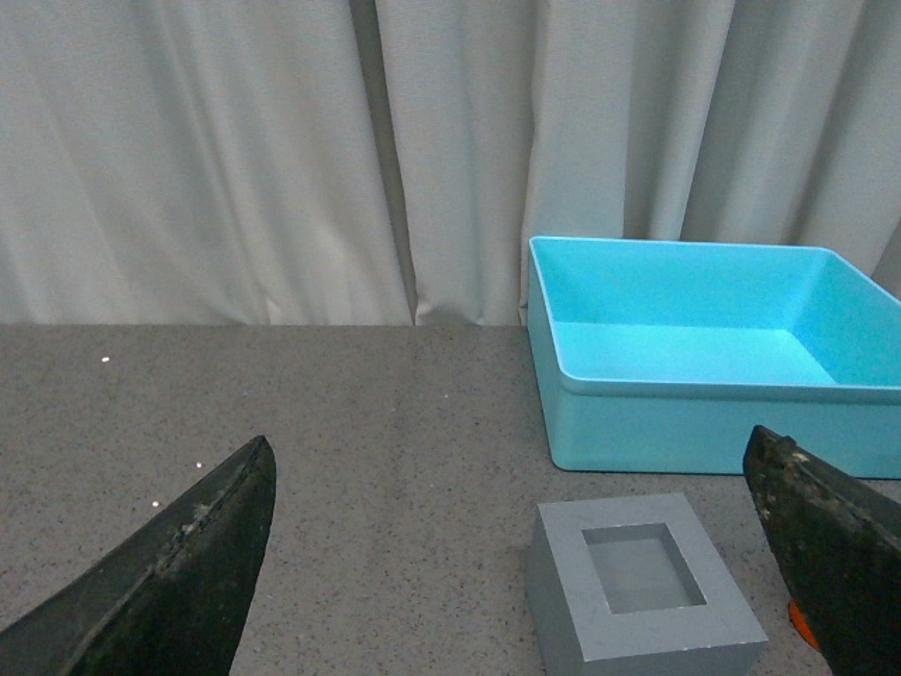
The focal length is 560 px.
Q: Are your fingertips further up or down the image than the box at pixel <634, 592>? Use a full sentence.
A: In the image, the fingertips appear further up.
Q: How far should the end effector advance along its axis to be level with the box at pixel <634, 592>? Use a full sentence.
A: In the gripper's forward direction, the gap from the tips to the box at pixel <634, 592> measures 11.2 centimeters.
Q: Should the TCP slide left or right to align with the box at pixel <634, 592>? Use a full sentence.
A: In the photo, the box at pixel <634, 592> is found to the right of the gripper.
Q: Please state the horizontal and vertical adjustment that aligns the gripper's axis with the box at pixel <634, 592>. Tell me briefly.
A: Go 8.8 centimeters to the right and 19.4 centimeters down.
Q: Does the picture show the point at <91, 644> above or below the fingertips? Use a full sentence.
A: The point at <91, 644> appears below the fingertips in the picture.
